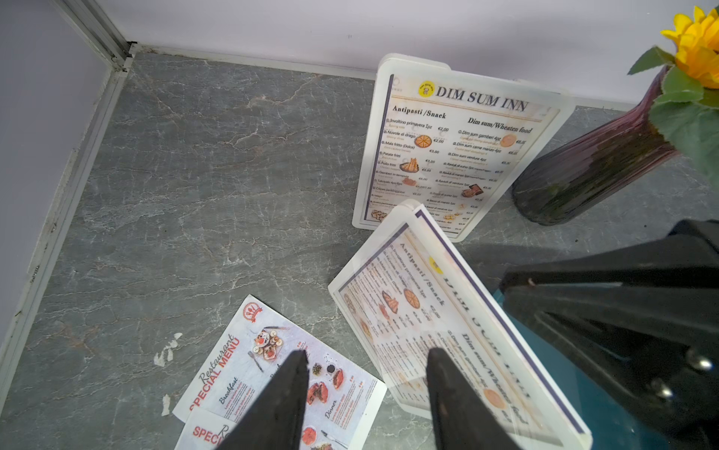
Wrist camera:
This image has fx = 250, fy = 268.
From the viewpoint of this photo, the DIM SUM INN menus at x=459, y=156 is 258 mm away.
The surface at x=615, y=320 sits 103 mm from the camera.
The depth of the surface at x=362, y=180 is 298 mm.
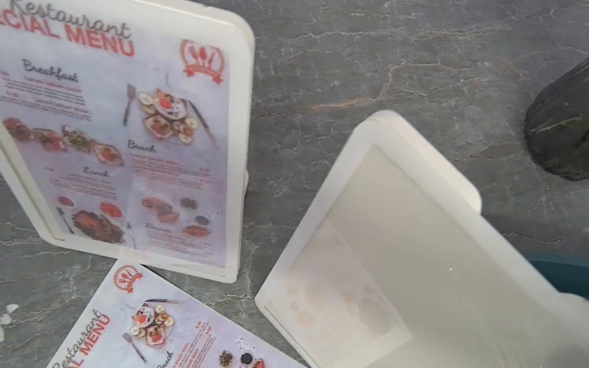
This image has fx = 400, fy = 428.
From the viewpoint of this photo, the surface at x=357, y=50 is 461 mm away.
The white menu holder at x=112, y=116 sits 225 mm from the camera.
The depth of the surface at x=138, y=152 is 243 mm.
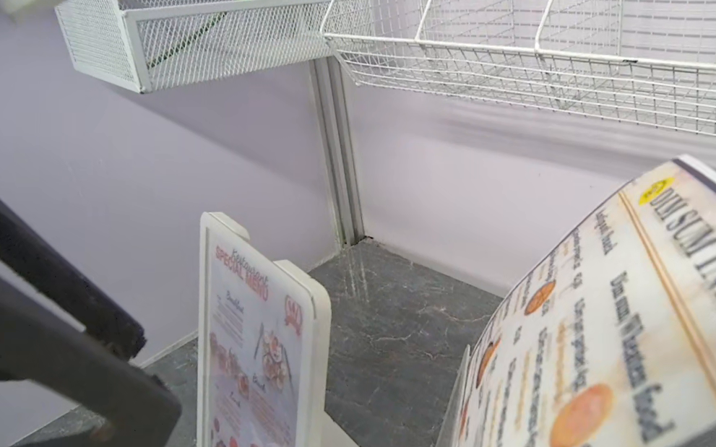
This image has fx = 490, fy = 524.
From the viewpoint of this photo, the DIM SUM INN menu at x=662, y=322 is 76 mm away.
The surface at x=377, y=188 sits 746 mm from the camera.
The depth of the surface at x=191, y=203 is 640 mm.
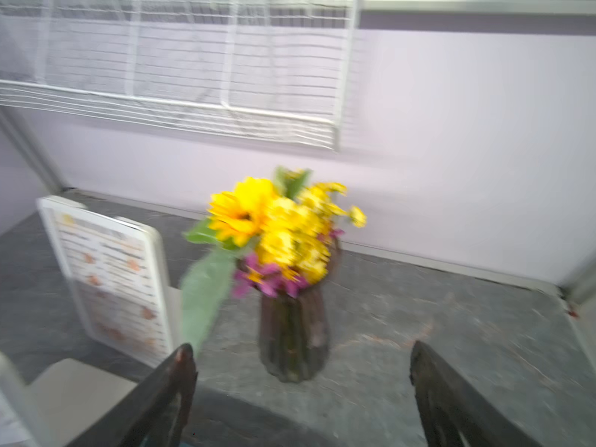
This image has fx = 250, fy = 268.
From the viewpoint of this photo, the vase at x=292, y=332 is 281 mm away.
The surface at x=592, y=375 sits 361 mm from the camera.
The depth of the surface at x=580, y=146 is 316 mm.
